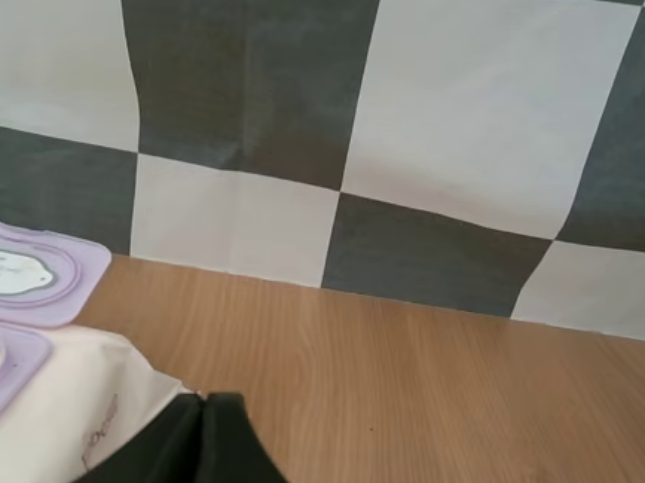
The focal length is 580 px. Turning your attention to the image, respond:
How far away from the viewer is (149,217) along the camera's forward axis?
1.458 ft

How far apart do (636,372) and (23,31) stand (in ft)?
1.660

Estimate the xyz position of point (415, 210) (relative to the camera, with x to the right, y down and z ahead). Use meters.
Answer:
(0.067, -0.023, 0.428)

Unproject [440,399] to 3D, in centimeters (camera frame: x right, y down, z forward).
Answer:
(7.5, 10.1, 37.1)

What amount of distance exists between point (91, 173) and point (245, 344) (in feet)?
0.601

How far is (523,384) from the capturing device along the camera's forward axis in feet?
1.327

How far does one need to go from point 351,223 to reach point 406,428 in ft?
0.532

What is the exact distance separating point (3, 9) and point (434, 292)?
0.373m

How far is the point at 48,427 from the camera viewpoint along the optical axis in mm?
198

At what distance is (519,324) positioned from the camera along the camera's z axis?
0.473 meters

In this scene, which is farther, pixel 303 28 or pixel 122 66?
pixel 122 66

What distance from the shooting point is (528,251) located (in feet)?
1.442

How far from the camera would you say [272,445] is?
1.009ft

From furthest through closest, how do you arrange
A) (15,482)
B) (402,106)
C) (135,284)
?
(135,284) > (402,106) > (15,482)

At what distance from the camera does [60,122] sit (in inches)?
16.35

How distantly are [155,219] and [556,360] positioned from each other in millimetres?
322

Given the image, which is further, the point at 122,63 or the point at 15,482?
the point at 122,63

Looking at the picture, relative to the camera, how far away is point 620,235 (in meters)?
0.427

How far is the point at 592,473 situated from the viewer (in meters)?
0.341

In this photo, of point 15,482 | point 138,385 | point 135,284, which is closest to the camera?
point 15,482

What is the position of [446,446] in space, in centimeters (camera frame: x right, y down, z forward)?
(7.1, 11.8, 33.5)

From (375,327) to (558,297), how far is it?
151 mm

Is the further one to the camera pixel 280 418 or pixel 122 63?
pixel 122 63
